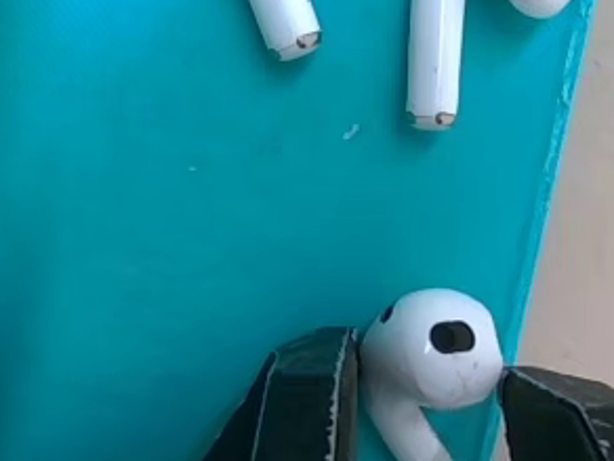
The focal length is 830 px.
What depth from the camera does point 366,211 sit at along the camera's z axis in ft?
0.357

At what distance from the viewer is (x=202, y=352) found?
0.107m

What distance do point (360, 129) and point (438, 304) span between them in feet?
0.084

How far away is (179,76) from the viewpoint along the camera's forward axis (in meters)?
0.100

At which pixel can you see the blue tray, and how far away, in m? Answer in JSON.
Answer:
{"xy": [49, 358], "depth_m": 0.101}

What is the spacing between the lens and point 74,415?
0.103 meters

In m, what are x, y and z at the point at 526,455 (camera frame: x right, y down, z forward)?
(0.023, 0.024, 0.084)

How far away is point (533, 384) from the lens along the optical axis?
0.085m

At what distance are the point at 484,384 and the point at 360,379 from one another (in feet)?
0.048

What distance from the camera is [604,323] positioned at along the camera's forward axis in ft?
0.401

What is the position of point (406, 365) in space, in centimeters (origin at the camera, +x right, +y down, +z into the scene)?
(1.1, 1.5, 9.3)

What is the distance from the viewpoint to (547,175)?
114 millimetres

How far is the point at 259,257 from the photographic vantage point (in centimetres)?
10.7

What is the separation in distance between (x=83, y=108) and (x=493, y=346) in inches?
2.12

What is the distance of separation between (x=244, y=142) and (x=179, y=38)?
0.54 inches
